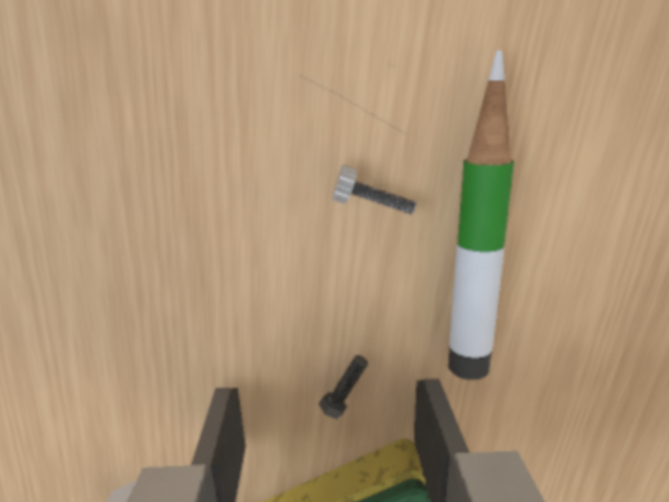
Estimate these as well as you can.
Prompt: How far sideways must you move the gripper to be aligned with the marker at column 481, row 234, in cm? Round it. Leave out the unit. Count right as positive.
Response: 4

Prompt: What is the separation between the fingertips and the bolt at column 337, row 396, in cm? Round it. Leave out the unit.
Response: 1

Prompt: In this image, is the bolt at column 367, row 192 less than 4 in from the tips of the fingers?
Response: yes

